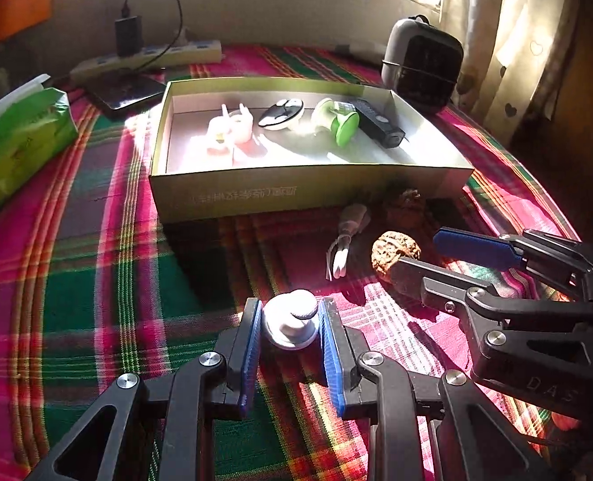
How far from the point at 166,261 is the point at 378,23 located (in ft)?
2.237

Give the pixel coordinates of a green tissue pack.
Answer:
[9, 151]

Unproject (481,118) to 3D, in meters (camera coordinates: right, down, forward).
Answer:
(0.642, -0.417, 0.722)

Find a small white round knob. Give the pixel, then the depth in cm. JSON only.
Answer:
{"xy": [290, 328], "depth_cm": 10.5}

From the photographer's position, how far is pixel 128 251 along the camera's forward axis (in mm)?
134

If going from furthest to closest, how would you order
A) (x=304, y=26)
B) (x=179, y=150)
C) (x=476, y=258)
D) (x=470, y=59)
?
(x=304, y=26) → (x=470, y=59) → (x=179, y=150) → (x=476, y=258)

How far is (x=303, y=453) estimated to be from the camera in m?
0.091

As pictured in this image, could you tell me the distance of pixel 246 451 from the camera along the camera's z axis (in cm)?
8.8

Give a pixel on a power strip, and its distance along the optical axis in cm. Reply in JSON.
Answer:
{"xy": [145, 56], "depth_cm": 29.8}

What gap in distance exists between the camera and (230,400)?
6.6cm

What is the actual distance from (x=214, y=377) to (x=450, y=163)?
245 millimetres

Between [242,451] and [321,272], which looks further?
[321,272]

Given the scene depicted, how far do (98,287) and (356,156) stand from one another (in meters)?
0.213

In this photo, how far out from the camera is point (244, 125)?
199 mm

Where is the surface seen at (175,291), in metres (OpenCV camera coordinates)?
(-0.061, 0.026, 0.127)

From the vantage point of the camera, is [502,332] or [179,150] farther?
[179,150]

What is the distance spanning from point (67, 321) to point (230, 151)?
0.145 metres

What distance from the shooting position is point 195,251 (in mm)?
143

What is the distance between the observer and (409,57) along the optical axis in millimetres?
277

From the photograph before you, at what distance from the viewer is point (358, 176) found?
0.528 feet
